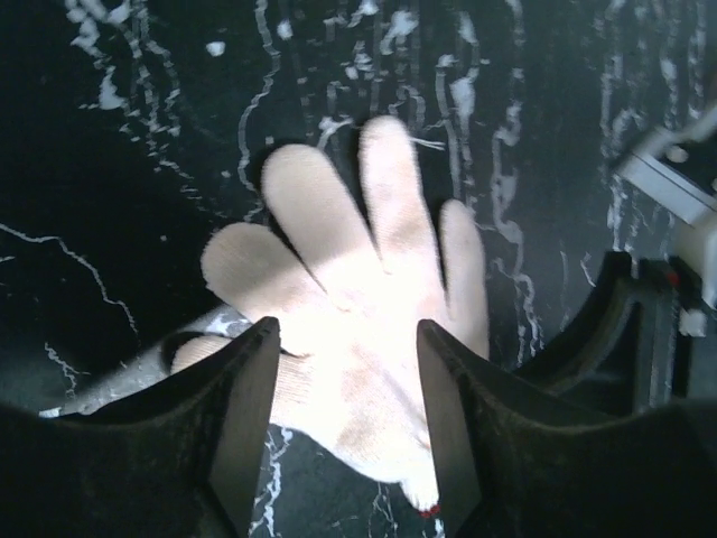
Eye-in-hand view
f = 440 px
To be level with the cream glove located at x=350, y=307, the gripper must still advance 0.028 m.
